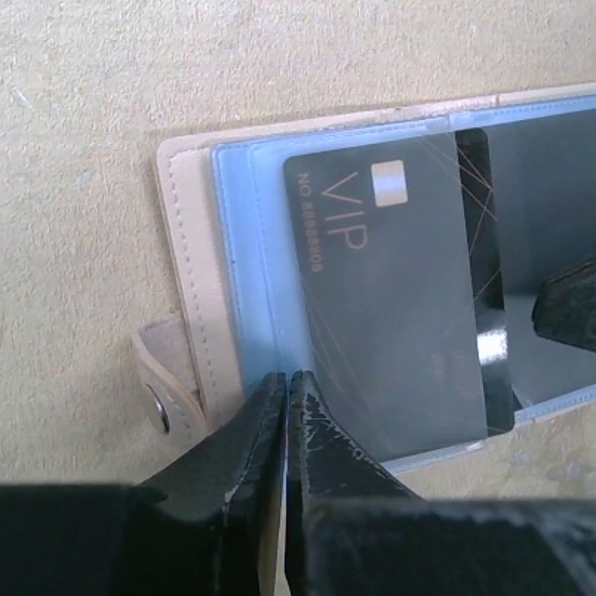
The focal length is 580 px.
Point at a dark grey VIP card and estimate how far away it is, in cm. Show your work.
Location: (377, 209)
Edges: (378, 145), (427, 449)
Size in pixels = sqrt((427 - 378)**2 + (449 - 145)**2) = 308 px
True size ~ 8.9 cm
Distance from the camera = focal length * true size / size in pixels = 580 * 8.9 / 308 = 16.8 cm
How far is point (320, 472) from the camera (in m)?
0.083
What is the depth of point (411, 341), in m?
0.164
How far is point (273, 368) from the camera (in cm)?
15.2
